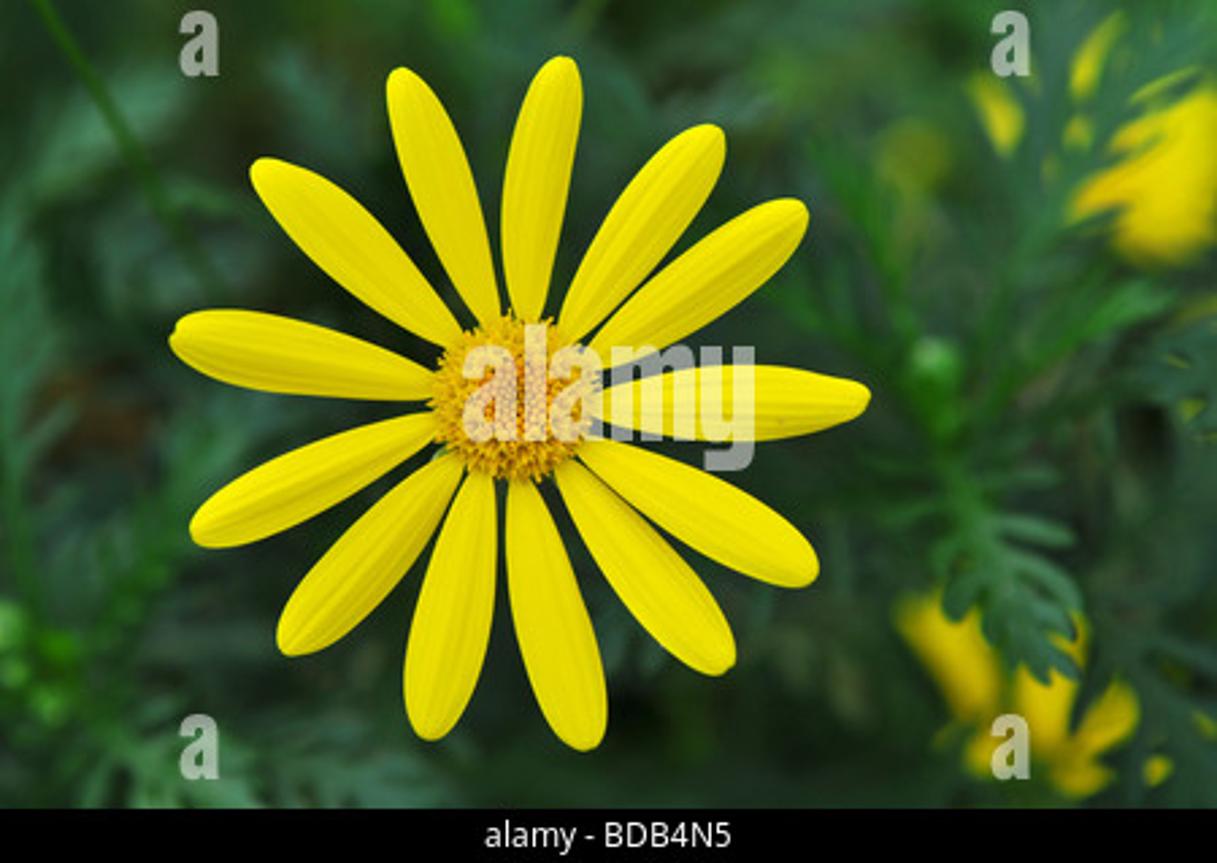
Hey, how wide's the flower head @ [517, 409]? Use millimeters. Approximately 56 millimetres.
is the yellow disc floret over 27 millimetres wide
True or false? False.
Compare the depth of the yellow disc floret and the blurred yellow flower @ [1018, 696]; which is closer to the camera? The yellow disc floret.
What would you say the width of the yellow petal @ [734, 404] is? Use millimeters. Approximately 6 millimetres.
What distance separates the yellow petal @ [734, 404] from the camera? Use millimeters. Approximately 142 millimetres.
Measure the yellow petal @ [734, 404] to the yellow disc floret @ [512, 399], straight line. Use millimeters. Approximately 20 millimetres.
